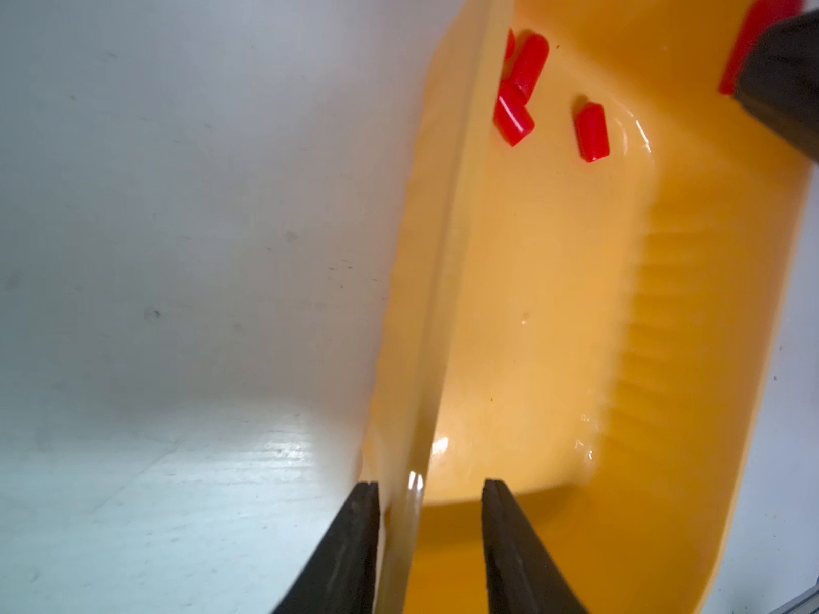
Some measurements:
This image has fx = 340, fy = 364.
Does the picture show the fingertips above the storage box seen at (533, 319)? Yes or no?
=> no
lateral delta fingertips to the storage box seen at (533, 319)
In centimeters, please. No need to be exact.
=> right by 5 cm
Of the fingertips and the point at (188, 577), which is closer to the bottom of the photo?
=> the point at (188, 577)
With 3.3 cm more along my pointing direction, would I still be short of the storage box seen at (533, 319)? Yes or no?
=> yes
